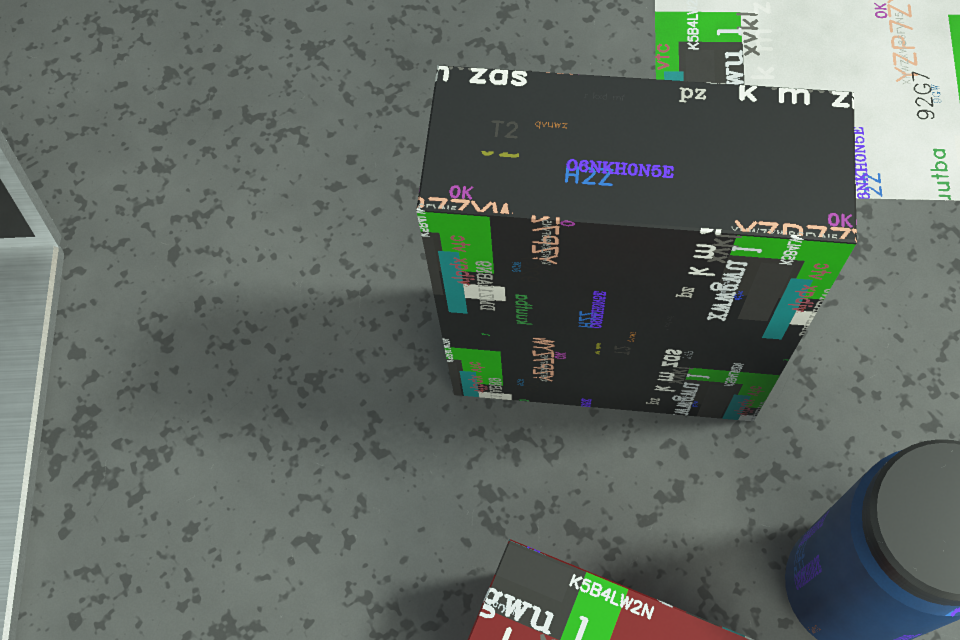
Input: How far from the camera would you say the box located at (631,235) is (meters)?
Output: 0.406 m
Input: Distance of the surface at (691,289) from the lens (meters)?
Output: 0.442 m
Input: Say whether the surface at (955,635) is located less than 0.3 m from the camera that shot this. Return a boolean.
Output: false
